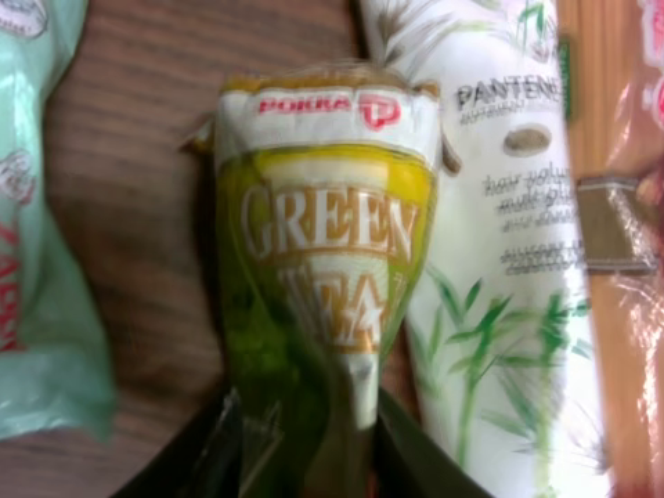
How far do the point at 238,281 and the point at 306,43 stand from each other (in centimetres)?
9.0

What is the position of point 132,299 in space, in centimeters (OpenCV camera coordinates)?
(-5.6, 1.4, 12.2)

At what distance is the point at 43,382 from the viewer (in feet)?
0.321

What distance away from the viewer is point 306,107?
3.53 inches

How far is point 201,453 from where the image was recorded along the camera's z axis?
0.215 ft

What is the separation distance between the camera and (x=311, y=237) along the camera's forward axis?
0.084 m

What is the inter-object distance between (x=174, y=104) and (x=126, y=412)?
0.090m

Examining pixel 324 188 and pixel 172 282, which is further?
pixel 172 282

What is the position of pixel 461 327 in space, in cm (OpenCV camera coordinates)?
(3.8, 2.3, 13.6)

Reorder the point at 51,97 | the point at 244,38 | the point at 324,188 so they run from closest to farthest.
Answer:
the point at 324,188
the point at 51,97
the point at 244,38

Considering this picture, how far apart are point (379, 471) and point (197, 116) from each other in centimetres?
10.6

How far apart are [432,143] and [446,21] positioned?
0.210 feet

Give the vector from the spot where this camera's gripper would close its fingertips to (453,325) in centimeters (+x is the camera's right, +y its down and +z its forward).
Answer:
(4.3, -1.1, 4.3)

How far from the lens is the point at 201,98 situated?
133mm

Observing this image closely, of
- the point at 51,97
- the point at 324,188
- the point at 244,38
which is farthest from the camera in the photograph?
the point at 244,38

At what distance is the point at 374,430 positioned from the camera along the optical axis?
79 millimetres

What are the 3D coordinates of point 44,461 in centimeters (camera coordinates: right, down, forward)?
(-7.6, 5.6, 11.2)

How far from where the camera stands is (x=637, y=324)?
147 millimetres

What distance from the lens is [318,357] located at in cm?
8.3

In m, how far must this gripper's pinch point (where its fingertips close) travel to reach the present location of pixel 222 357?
0.045

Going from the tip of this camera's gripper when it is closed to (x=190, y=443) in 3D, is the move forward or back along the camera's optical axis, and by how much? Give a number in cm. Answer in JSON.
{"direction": "back", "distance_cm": 2.8}

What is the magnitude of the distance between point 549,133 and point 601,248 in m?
0.041

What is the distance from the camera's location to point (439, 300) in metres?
0.139

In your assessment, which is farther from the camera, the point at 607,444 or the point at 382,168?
the point at 607,444

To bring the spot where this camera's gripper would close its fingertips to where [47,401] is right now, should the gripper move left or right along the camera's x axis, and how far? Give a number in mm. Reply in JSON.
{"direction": "left", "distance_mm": 59}

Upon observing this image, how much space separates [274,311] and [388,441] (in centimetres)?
3.3
